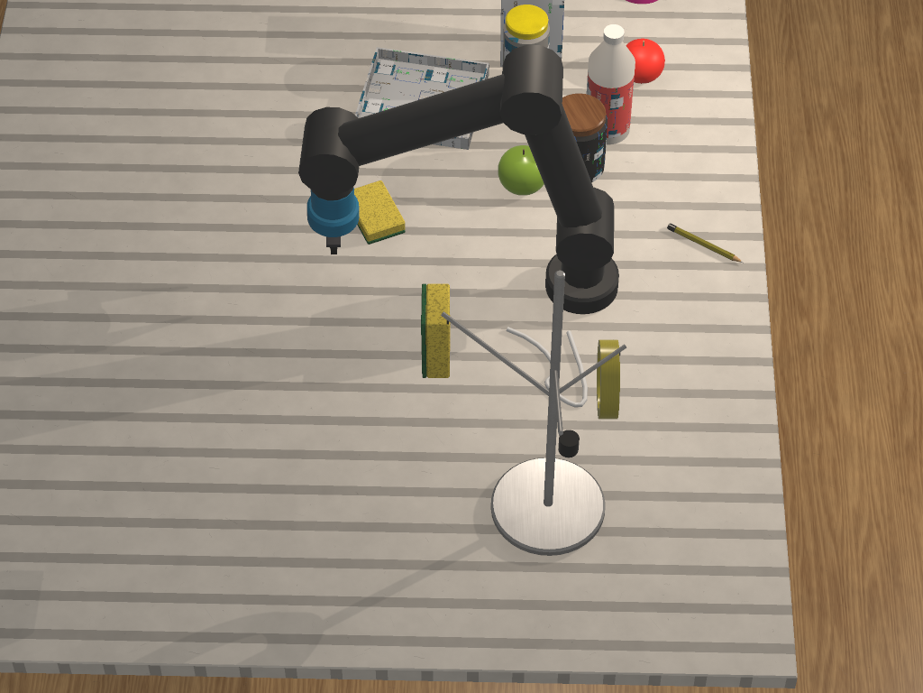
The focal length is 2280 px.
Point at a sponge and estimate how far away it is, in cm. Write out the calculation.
Pixel: (435, 330)
Edge pixels: (435, 283), (435, 377)
Span in pixels = 377 - 283 = 94 px
Real span ≈ 12.6 cm
Depth = focal length · real span / span in pixels = 2280 · 12.6 / 94 = 305.6 cm
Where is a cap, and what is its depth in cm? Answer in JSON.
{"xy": [569, 444], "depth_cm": 269.0}
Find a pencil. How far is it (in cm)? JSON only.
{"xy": [703, 243], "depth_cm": 335.2}
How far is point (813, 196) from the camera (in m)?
4.315
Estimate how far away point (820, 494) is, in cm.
389.5
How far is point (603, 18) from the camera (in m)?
3.657
